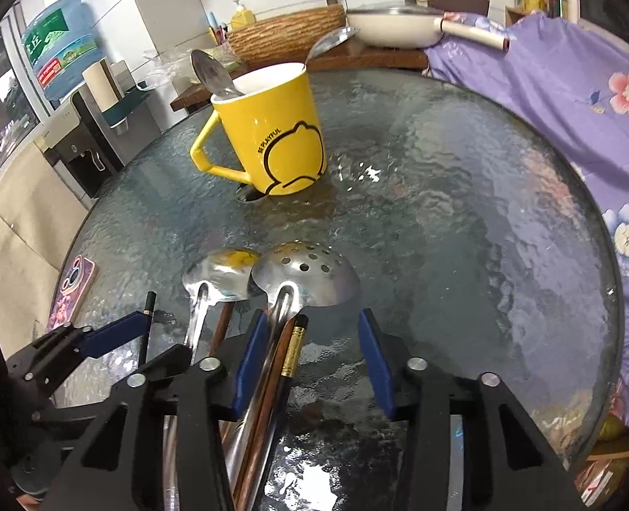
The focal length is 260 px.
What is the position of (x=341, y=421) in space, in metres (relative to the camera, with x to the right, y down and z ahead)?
(0.016, 0.096, 0.126)

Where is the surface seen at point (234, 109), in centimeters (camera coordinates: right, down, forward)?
(-5.9, -10.8, 16.2)

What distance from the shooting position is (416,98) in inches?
12.38

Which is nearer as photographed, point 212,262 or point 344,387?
point 344,387

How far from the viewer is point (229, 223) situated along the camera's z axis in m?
0.233

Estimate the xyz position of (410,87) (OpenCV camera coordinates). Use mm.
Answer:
(161, -279, 342)

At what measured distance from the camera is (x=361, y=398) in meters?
0.132

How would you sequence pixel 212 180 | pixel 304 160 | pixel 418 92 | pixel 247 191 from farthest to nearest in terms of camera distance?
pixel 418 92
pixel 212 180
pixel 247 191
pixel 304 160

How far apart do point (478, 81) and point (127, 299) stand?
2.536 ft

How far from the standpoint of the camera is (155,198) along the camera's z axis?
298 mm

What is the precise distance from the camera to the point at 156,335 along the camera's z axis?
0.590 feet

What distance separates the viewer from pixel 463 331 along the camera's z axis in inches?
5.44

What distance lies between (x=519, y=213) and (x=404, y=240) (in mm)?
118

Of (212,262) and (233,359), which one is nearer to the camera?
(233,359)

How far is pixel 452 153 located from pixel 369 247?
153mm

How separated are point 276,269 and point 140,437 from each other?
10.8cm

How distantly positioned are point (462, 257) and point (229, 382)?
169mm

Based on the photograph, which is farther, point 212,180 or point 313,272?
point 212,180

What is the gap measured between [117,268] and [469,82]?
0.770m

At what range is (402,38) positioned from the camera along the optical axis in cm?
44.8

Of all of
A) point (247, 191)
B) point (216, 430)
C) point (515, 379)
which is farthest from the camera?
point (247, 191)

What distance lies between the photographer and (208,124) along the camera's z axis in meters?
0.183

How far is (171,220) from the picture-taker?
0.260 metres
